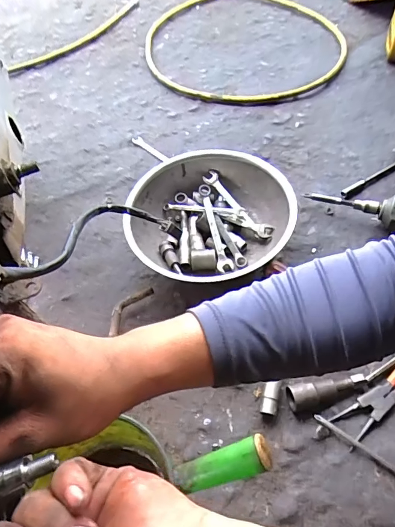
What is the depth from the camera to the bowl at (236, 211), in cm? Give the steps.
Edges: (123, 215), (298, 213)
Physical span across the view ~ 28.8 cm
Span in the image = sqrt((298 - 123)**2 + (215 - 213)**2) = 175 px
Focal length ~ 390 px
Distance = focal length * physical span / span in the image = 390 * 28.8 / 175 = 64.2 cm
